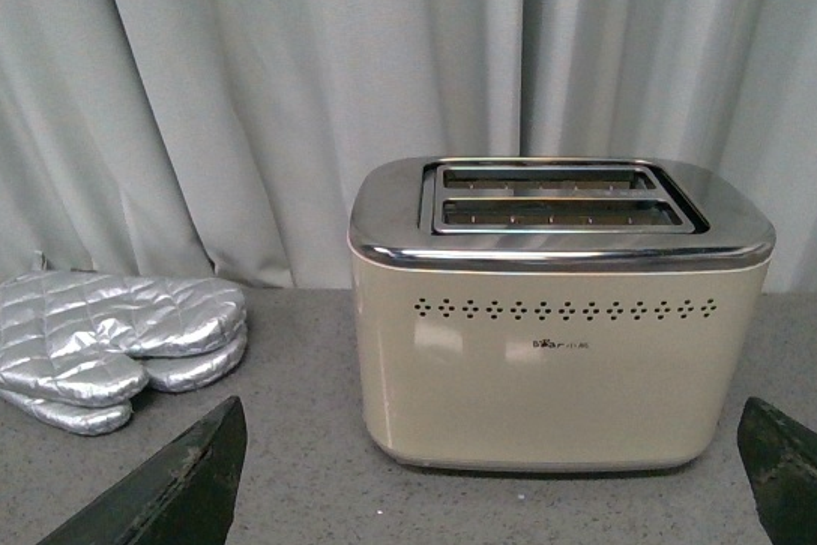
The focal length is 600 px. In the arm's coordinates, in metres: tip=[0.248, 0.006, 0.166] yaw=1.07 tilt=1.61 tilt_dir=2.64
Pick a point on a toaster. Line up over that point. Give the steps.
Toaster: pixel (559, 347)
Going straight down, the gripper lands: below the image
Offset right in the image ≈ 0.061 m
Offset up in the image ≈ 0.208 m
Image right, in the arm's axes = (cos(yaw), sin(yaw)) = (cos(1.07), sin(1.07)) = (0.480, 0.877)
Image up, in the arm's axes = (-sin(yaw), cos(yaw)) = (-0.877, 0.480)
Move = offset right × image right + offset up × image up = 0.061 × (0.480, 0.877) + 0.208 × (-0.877, 0.480) = (-0.153, 0.153) m
New position = tip + move = (0.248, 0.006) + (-0.153, 0.153) = (0.095, 0.159) m
Distance to move = √((-0.153)² + 0.153²) = 0.216 m
Lined up to begin with (within 0.02 m)? 0.216 ≥ 0.02, so no
